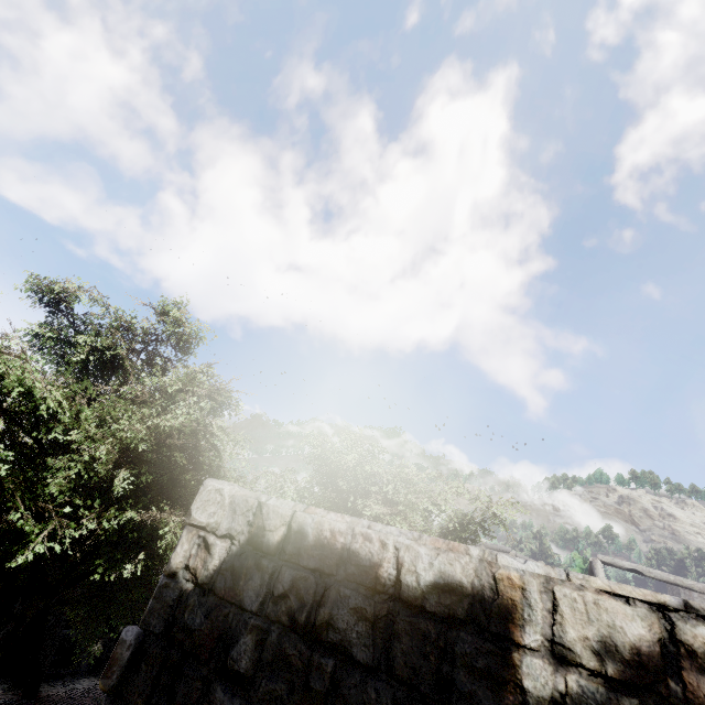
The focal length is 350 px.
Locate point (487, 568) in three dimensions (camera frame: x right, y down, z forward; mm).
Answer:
(917, 1472, 2396)

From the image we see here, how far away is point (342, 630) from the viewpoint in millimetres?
2492

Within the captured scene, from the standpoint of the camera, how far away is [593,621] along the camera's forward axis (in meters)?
2.07

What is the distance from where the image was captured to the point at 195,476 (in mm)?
7852

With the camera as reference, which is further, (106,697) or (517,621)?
(106,697)

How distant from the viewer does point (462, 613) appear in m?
2.31

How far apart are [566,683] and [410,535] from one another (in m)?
1.15

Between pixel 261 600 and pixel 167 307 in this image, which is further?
pixel 167 307

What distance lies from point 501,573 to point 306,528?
1.54 meters

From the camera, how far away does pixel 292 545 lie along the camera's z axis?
297cm

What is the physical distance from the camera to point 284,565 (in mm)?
2896

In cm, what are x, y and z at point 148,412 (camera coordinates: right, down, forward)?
(-384, 113, 662)

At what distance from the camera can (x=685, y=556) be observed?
5966 centimetres

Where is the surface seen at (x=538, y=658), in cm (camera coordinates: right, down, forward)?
(109, 179, 206)

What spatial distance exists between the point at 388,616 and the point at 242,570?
1.31 metres

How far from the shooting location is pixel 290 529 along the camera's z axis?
306cm

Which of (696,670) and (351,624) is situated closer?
(696,670)

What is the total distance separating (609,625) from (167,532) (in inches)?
239

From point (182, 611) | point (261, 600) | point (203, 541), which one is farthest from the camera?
point (203, 541)

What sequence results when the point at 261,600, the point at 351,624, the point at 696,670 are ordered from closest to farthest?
the point at 696,670, the point at 351,624, the point at 261,600

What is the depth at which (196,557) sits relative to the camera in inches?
127

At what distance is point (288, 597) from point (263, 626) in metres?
0.26

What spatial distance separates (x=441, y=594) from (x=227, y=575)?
181 cm
